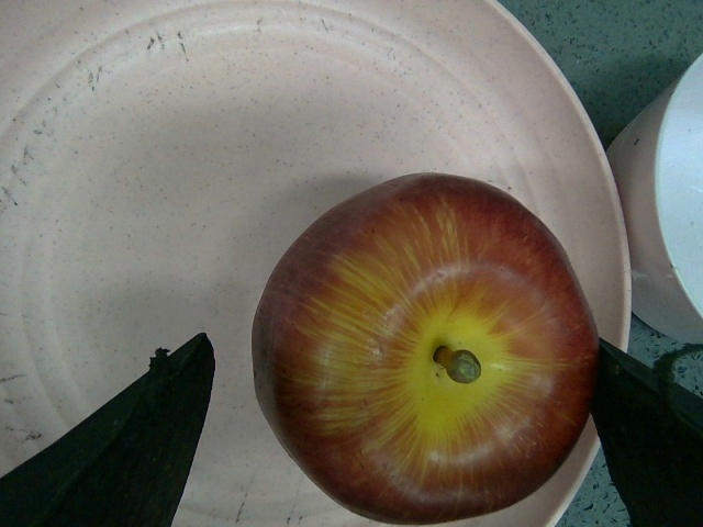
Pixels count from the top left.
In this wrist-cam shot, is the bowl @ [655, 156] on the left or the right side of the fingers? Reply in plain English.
Looks like right.

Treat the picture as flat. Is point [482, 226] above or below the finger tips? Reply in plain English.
Point [482, 226] appears above the finger tips in the picture.

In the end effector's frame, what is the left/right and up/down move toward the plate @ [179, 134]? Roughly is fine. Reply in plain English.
It's 7 cm left and 3 cm up.

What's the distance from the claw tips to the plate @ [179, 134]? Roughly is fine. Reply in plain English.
It measures 11 cm.

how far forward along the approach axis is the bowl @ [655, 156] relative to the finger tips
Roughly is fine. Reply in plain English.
Looks like 5 cm.

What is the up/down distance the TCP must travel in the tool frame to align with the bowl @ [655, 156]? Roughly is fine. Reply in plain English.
Shift 3 cm up to line up.

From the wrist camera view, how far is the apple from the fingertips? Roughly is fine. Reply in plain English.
Close to 2 cm.

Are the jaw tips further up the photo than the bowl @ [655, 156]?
No.

